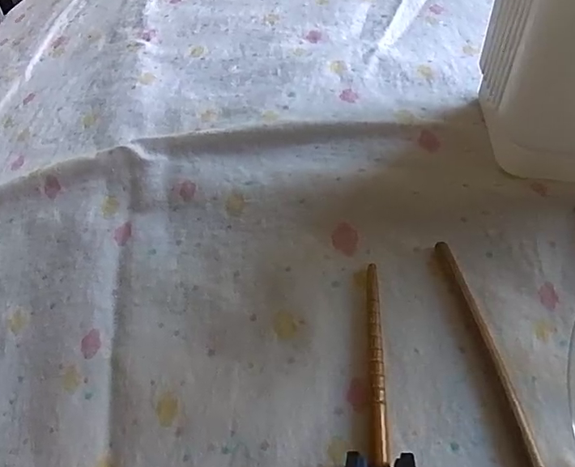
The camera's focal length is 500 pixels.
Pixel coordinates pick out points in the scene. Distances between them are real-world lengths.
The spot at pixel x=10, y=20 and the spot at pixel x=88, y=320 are 26.7 cm apart.
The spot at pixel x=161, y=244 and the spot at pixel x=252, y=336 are 4.7 cm apart.
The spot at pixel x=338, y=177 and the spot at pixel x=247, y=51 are 8.9 cm apart.
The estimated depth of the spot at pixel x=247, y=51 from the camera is 21.9 cm.
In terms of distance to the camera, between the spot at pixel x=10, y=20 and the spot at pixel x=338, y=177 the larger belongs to the spot at pixel x=10, y=20.
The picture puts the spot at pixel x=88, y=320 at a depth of 15.1 cm.
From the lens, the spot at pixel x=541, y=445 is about 11.5 cm away.
